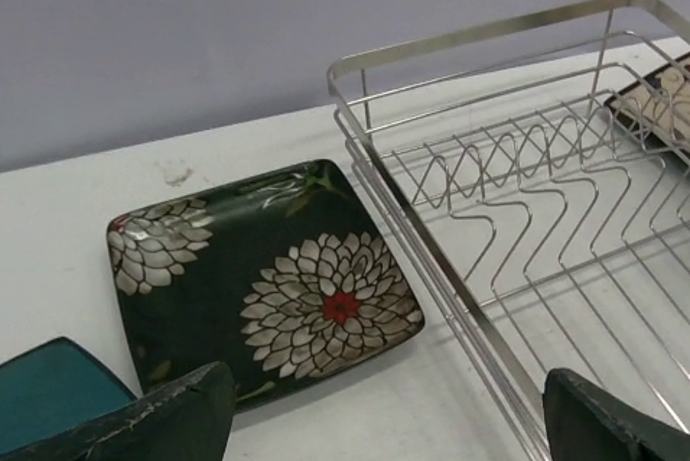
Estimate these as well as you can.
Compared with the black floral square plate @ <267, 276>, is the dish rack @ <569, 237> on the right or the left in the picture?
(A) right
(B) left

(A) right

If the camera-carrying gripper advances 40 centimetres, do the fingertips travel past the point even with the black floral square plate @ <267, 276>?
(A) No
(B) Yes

(B) Yes

